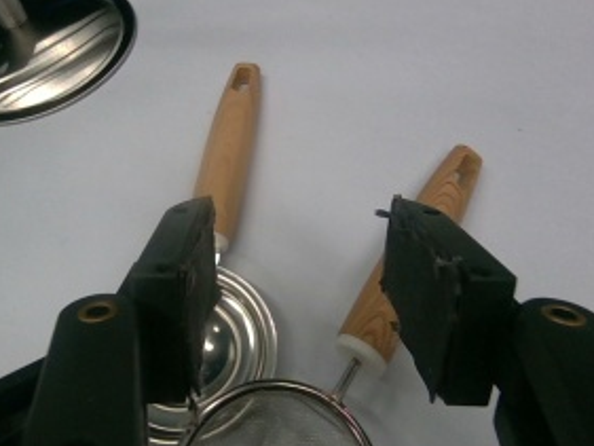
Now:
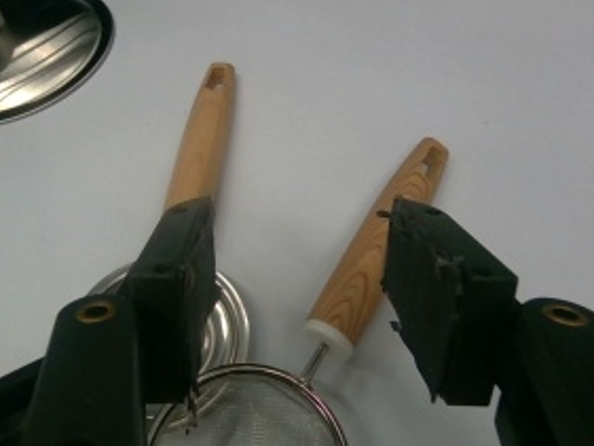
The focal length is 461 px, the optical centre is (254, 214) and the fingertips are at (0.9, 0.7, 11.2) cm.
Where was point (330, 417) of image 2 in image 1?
[362, 435]
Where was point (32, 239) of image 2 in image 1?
[54, 242]
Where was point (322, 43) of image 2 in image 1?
[349, 44]
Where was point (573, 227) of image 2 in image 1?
out of view
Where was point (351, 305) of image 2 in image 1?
[384, 320]
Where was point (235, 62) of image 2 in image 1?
[261, 62]
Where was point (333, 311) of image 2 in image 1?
[366, 327]
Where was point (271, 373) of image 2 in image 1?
[301, 388]
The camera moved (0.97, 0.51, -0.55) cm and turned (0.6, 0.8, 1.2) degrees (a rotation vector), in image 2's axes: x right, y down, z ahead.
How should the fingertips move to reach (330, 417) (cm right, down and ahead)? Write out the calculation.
Same point in image 1: (362, 435)
Lens distortion: small
Without the rotation = (362, 435) rotated by (-0.6, -0.8, -1.2) degrees = (360, 438)
Shift in x = 360 - 330 = 30 px
Pixels from centre = 360 - 254 = 106 px
Depth = (focal length * move right - pixels from centre * move ahead) / shift = (461 * 0.97 - 106 * (-0.55)) / 30 = (447.17 - (-58.3)) / 30 = 505.47 / 30 = 16.8 cm
Right of the camera = (x - centre x) * depth / focal length = (330 - 254) * 16.8 / 461 = 2.8 cm
Down from the camera = (y - centre y) * depth / focal length = (417 - 214) * 16.8 / 461 = 7.4 cm
Offset = (right, down, depth) - fingertips = (2.8, 7.4, 16.8) - (0.9, 0.7, 11.2) = (1.9, 6.7, 5.6) cm
Would closing now pinch that exact spot? no
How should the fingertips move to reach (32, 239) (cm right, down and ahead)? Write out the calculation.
Same point in image 1: (54, 242)
Lens distortion: small
Without the rotation = (54, 242) rotated by (-0.6, -0.8, -1.2) degrees = (47, 251)
Shift in x = 47 - 32 = 15 px
Pixels from centre = 47 - 254 = -207 px
Depth = (focal length * move right - pixels from centre * move ahead) / shift = (461 * 0.97 - (-207) * (-0.55)) / 15 = (447.17 - 113.85) / 15 = 333.32 / 15 = 22.2 cm
Right of the camera = (x - centre x) * depth / focal length = (32 - 254) * 22.2 / 461 = -10.7 cm
Down from the camera = (y - centre y) * depth / focal length = (239 - 214) * 22.2 / 461 = 1.2 cm
Offset = (right, down, depth) - fingertips = (-10.7, 1.2, 22.2) - (0.9, 0.7, 11.2) = (-11.6, 0.5, 11.0) cm
Would closing now pinch that exact spot? no
